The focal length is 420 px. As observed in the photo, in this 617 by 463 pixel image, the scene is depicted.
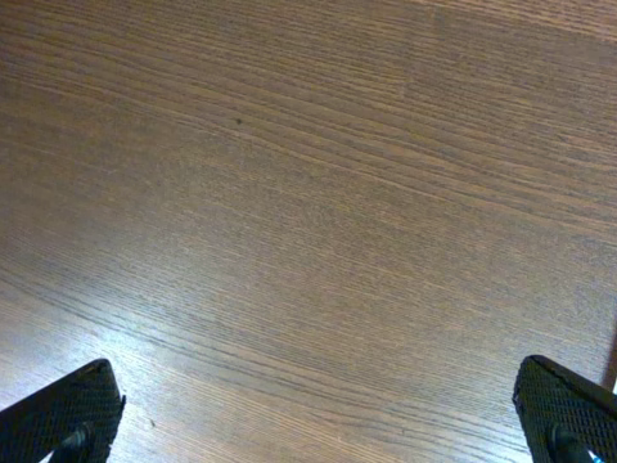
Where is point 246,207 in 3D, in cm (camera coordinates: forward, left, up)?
(28.3, 4.2, 1.6)

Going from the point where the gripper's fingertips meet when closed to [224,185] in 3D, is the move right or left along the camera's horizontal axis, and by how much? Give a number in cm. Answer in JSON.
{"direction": "left", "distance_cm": 5.9}

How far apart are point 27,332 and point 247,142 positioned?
0.247 m

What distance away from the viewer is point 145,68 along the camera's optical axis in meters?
0.287

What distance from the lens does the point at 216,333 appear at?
0.303 meters

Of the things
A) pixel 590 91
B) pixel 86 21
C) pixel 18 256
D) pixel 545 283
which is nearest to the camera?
pixel 590 91

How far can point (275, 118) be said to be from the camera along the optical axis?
269 mm

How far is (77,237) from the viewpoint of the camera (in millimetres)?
321

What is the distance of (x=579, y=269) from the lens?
0.237 metres

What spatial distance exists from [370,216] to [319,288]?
0.195 ft

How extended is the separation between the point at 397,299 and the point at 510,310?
0.069m

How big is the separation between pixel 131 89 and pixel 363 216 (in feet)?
0.597

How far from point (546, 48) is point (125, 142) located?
10.80 inches

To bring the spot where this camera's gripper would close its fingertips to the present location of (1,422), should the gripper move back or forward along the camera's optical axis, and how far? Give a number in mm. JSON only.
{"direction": "back", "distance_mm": 29}

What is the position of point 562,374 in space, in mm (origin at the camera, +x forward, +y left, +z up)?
(78, -49, -28)

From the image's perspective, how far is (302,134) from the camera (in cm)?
26.6

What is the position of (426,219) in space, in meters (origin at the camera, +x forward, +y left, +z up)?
(0.255, -0.073, 0.007)

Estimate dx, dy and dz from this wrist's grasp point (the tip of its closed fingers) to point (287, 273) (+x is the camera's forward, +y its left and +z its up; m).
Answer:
(0.188, 0.016, 0.006)

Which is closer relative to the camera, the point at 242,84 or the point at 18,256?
the point at 242,84

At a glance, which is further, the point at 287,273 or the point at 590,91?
the point at 287,273

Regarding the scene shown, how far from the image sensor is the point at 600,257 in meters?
0.233

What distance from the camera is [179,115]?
28.5cm

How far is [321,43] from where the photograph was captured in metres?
0.255

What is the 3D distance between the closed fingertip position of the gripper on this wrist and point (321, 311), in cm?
18.7

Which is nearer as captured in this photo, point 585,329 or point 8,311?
point 585,329

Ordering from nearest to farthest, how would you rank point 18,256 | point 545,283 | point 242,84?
point 545,283, point 242,84, point 18,256

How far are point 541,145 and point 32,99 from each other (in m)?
0.349
